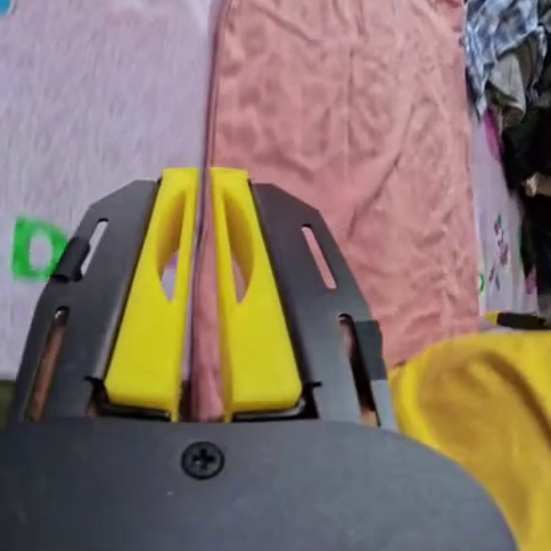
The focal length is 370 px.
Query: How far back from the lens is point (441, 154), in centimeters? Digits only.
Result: 66.1
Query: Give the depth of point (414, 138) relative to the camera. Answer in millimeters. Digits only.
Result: 596
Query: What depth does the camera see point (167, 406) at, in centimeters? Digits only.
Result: 6.8
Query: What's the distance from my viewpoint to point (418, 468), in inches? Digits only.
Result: 2.3
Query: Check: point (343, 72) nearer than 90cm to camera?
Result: Yes.
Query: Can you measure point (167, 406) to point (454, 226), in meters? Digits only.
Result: 0.740
